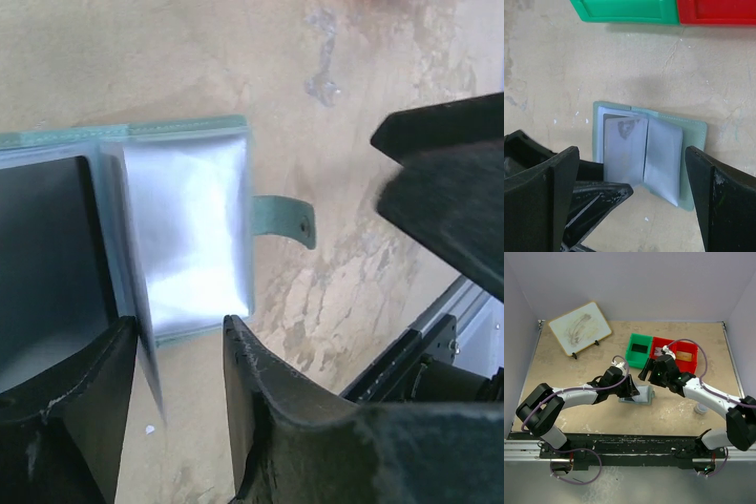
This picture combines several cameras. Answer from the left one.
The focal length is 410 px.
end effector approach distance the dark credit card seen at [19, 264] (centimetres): 1.3
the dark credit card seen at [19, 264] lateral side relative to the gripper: left
